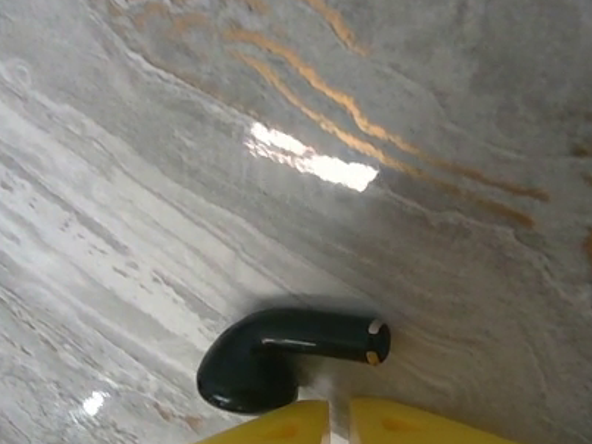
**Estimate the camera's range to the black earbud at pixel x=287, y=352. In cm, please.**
8.9 cm.

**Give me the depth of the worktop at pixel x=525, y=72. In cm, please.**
5.7 cm.

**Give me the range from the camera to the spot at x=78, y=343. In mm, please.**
125 mm.

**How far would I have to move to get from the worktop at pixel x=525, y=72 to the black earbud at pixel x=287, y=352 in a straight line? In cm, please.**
5.4 cm.

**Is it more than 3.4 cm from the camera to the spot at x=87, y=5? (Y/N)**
Y.

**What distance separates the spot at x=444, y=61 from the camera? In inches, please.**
2.4 in.

